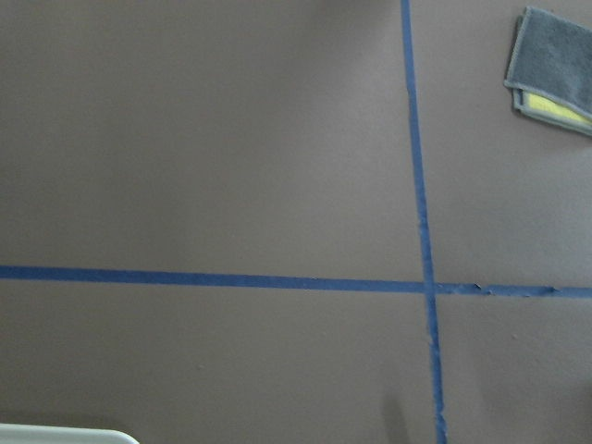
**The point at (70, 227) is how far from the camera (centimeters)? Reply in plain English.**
The camera sees the point at (70, 227) at a depth of 34.0cm.

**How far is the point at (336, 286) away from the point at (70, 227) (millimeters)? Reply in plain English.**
The distance from the point at (336, 286) to the point at (70, 227) is 221mm.

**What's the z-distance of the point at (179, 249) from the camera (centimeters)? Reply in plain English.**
From the viewpoint of this photo, the point at (179, 249) is 35.2cm away.

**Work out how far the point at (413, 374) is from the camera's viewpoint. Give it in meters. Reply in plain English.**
The distance from the camera to the point at (413, 374) is 0.365m.

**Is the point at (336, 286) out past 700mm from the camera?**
No

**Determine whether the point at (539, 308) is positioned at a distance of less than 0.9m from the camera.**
Yes

